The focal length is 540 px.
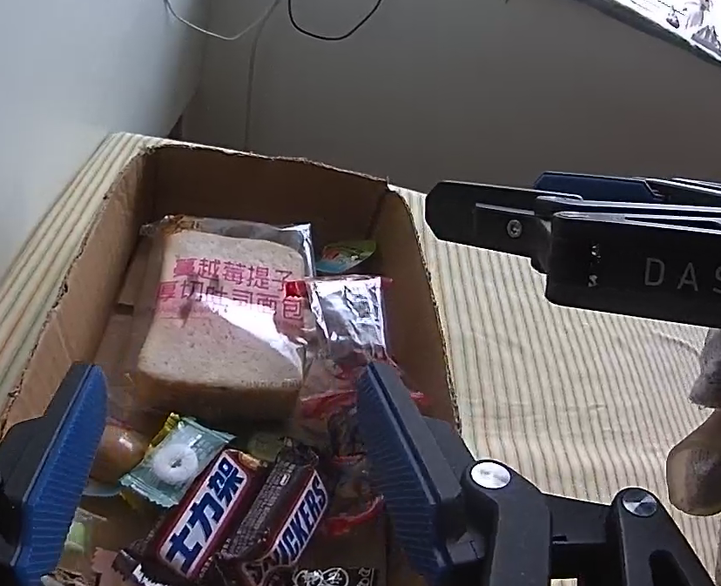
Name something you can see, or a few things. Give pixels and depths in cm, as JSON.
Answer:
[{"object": "cardboard box", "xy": [402, 256], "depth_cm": 31.5}]

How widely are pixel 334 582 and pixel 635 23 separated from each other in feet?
2.84

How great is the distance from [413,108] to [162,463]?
710 mm

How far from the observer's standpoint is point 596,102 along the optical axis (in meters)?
0.79

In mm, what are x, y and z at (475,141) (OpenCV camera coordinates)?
(192, -236, 832)

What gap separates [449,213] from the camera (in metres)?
0.17

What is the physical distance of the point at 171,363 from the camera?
23.3cm

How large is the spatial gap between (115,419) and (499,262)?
1.019ft

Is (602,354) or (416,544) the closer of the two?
(416,544)

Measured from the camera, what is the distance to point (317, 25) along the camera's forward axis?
70.5 centimetres

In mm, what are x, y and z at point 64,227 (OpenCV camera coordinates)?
(-199, -42, 321)

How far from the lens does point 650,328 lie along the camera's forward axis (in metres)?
0.43

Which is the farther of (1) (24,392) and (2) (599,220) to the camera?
(1) (24,392)

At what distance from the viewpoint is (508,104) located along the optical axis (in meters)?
0.79

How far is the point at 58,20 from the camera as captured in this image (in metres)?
0.27

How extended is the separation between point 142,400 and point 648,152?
92.6 centimetres

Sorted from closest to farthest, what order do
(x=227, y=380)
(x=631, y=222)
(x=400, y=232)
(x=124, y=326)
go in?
(x=631, y=222) < (x=227, y=380) < (x=124, y=326) < (x=400, y=232)

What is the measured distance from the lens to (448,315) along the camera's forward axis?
0.36 m
